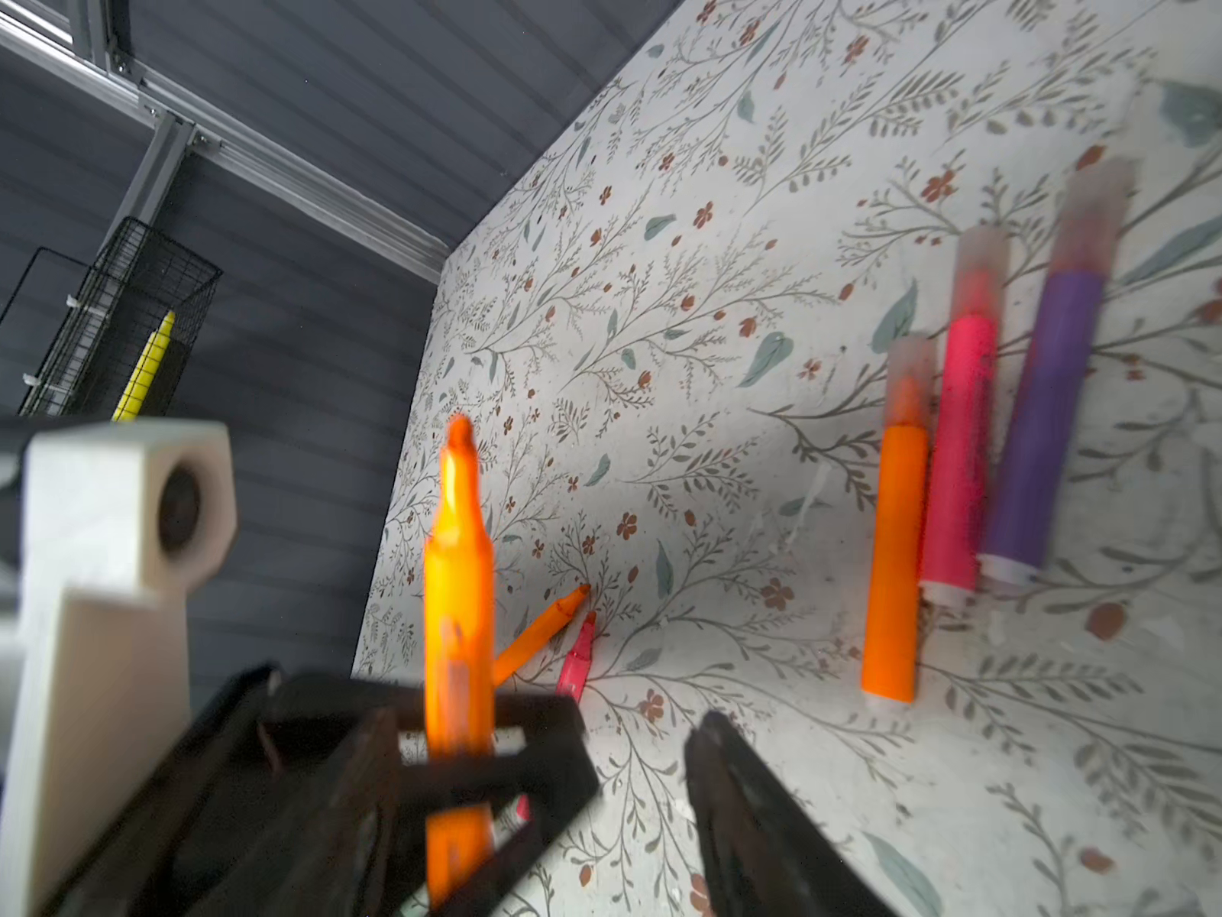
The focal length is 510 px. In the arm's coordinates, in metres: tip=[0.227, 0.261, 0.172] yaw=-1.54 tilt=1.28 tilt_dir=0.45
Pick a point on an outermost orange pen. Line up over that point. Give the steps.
Outermost orange pen: pixel (890, 647)
Spot straight below the gripper: (914, 773)
Offset right in the picture ≈ 0.011 m (measured parallel to the ground, though from here the point appears left of the landing spot)
Offset up in the picture ≈ 0.035 m
Picture right, in the arm's axes = (cos(yaw), sin(yaw)) = (cos(-1.54), sin(-1.54)) = (0.031, -1.000)
Picture up, in the arm's axes = (-sin(yaw), cos(yaw)) = (1.000, 0.031)
Move = offset right · picture right + offset up · picture up = 0.011 · (0.031, -1.000) + 0.035 · (1.000, 0.031) = (0.035, -0.010) m
New position = tip + move = (0.227, 0.261) + (0.035, -0.010) = (0.262, 0.251) m
Length of the move = √(0.035² + (-0.010)²) = 0.036 m
Lined up already (within 0.02 m)? 0.036 ≥ 0.02, so no
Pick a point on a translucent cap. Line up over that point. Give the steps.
Translucent cap: pixel (910, 354)
Spot straight below the gripper: (914, 773)
Offset right in the picture ≈ 0.056 m
Offset up in the picture ≈ 0.130 m
Picture right, in the arm's axes = (cos(yaw), sin(yaw)) = (cos(-1.54), sin(-1.54)) = (0.031, -1.000)
Picture up, in the arm's axes = (-sin(yaw), cos(yaw)) = (1.000, 0.031)
Move = offset right · picture right + offset up · picture up = 0.056 · (0.031, -1.000) + 0.130 · (1.000, 0.031) = (0.132, -0.052) m
New position = tip + move = (0.227, 0.261) + (0.132, -0.052) = (0.359, 0.209) m
Length of the move = √(0.132² + (-0.052)²) = 0.142 m
Lined up already (within 0.02 m)? 0.142 ≥ 0.02, so no
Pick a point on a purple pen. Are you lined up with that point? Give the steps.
Purple pen: pixel (1088, 227)
Spot straight below the gripper: (914, 773)
Offset right in the picture ≈ 0.114 m
Offset up in the picture ≈ 0.141 m
Picture right, in the arm's axes = (cos(yaw), sin(yaw)) = (cos(-1.54), sin(-1.54)) = (0.031, -1.000)
Picture up, in the arm's axes = (-sin(yaw), cos(yaw)) = (1.000, 0.031)
Move = offset right · picture right + offset up · picture up = 0.114 · (0.031, -1.000) + 0.141 · (1.000, 0.031) = (0.145, -0.110) m
New position = tip + move = (0.227, 0.261) + (0.145, -0.110) = (0.372, 0.151) m
Length of the move = √(0.145² + (-0.110)²) = 0.182 m
Lined up (within 0.02 m)? 0.182 ≥ 0.02, so no
